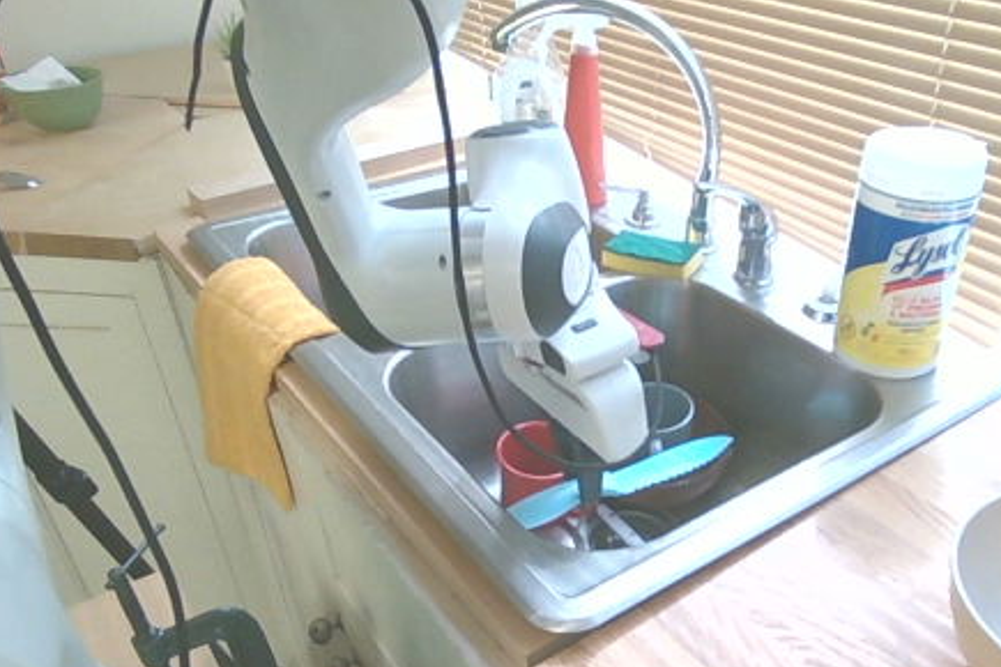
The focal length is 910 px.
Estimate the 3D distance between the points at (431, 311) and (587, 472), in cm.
25.7
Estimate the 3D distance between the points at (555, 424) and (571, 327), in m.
0.14
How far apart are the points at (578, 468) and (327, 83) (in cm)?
42.6
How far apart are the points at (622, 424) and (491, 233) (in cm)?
19.1
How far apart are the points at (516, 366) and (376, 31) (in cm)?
41.6
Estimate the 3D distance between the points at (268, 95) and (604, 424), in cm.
32.7
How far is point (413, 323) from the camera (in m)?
0.62
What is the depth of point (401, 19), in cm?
42.7
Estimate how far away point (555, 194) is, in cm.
63.7
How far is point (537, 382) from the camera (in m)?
0.79
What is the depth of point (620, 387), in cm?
69.8
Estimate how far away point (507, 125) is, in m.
0.64
